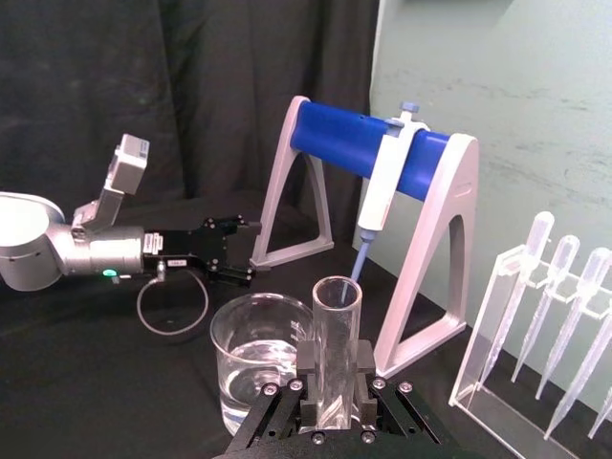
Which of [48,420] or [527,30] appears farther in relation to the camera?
[527,30]

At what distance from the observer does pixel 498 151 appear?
73.5 cm

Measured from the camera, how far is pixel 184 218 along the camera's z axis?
793 millimetres

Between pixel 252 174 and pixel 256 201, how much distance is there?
0.320 ft

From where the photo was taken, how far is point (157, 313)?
517 mm

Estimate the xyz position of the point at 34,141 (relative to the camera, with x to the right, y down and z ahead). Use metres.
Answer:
(-0.510, -0.169, 0.703)

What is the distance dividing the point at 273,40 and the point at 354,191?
45.5cm

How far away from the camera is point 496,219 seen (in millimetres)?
769

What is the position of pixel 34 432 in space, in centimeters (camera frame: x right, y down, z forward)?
(-26.1, 19.5, 36.0)

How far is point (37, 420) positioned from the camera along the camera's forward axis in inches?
14.65

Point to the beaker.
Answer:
[256,355]

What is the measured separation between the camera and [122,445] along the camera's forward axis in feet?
1.162

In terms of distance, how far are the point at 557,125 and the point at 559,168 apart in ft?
0.242

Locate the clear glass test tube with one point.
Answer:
(335, 335)

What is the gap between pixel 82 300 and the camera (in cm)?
53.2

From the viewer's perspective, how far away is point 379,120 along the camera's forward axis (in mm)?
442

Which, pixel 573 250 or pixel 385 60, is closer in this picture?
pixel 573 250

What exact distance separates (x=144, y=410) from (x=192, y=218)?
467 mm

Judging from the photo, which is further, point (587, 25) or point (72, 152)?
point (72, 152)
